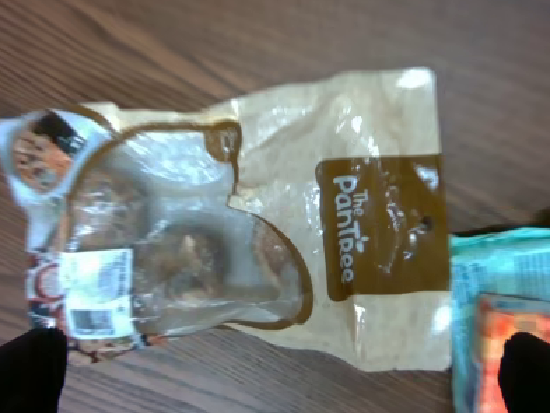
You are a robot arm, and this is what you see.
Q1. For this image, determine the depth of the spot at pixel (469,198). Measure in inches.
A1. 9.5 inches

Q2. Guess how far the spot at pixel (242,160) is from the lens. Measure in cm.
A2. 23.5 centimeters

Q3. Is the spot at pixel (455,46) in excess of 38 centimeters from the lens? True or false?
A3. false

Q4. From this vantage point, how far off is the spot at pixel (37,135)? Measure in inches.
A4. 9.1 inches

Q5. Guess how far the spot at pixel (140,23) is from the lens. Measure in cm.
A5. 25.3 centimeters

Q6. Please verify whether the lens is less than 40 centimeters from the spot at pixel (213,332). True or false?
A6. true

